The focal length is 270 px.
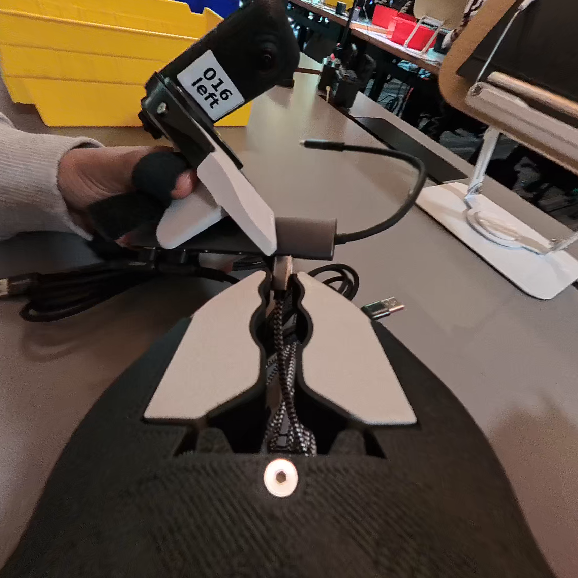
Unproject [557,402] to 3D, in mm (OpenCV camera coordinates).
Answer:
(230, 97, 239)

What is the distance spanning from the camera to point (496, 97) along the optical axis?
28.6 cm

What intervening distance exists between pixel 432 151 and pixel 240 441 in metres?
0.654

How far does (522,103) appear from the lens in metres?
0.278

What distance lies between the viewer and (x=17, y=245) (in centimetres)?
21.0

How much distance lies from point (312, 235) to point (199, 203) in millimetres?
62

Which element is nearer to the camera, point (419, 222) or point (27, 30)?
point (27, 30)

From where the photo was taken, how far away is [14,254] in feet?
0.668

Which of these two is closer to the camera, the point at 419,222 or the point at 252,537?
the point at 252,537

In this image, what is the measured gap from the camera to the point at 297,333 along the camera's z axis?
0.113 metres

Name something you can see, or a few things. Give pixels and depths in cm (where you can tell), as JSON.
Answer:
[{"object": "loose small plug", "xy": [382, 306], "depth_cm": 20.5}, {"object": "white stand", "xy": [498, 243], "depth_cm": 38.5}, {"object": "black-and-white braided cable", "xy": [284, 369]}, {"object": "hub", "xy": [305, 238], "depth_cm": 13.8}]

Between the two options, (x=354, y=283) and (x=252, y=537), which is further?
(x=354, y=283)

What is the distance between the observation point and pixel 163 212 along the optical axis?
0.157 meters

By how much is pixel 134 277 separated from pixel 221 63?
0.529 ft

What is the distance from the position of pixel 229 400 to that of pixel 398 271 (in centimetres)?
27.4

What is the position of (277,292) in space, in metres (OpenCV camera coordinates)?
(-0.006, 0.002, 0.136)

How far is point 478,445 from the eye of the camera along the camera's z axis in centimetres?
6.1

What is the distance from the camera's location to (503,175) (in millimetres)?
1734
